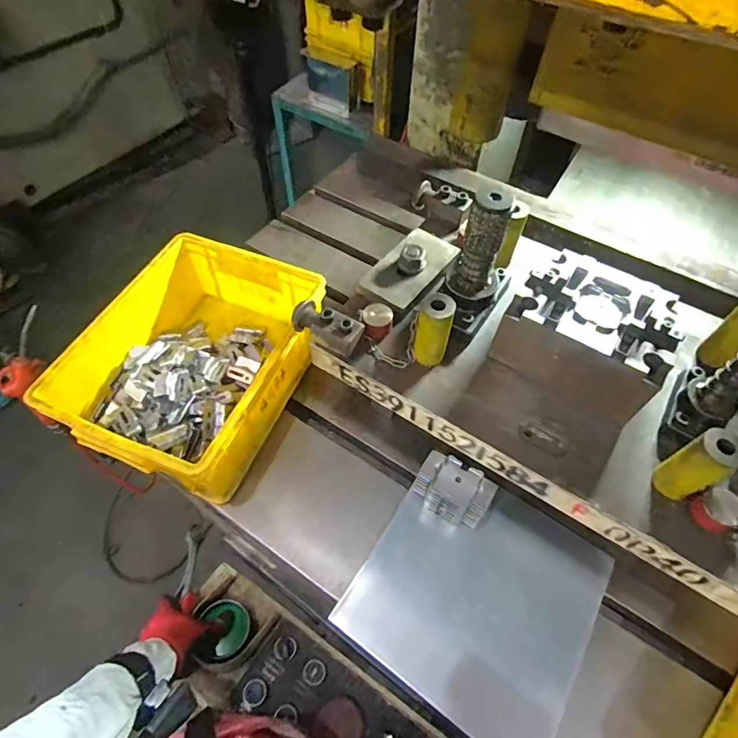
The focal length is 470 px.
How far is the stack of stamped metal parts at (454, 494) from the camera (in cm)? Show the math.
Endpoints: (418, 471), (488, 509)
Real span ≈ 10.1 cm
Span in the image = √((488 - 418)² + (509 - 471)²) = 80 px
Distance from the camera = focal length · real span / span in the image = 470 · 10.1 / 80 = 59.3 cm
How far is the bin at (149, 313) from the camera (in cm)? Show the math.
Endpoints: (242, 248), (118, 461)
Real span ≈ 35.6 cm
Span in the image = √((242 - 118)² + (461 - 248)²) = 246 px
Distance from the camera = focal length · real span / span in the image = 470 · 35.6 / 246 = 68.0 cm
